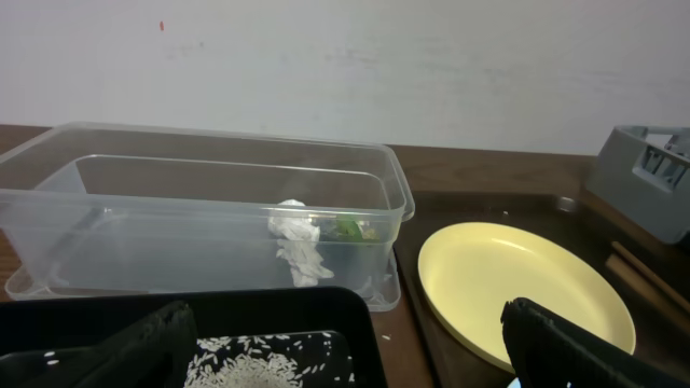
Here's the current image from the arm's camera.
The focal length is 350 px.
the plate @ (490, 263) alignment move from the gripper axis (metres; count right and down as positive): 0.149, 0.154
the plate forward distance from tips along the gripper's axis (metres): 0.226
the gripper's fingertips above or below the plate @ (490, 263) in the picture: below
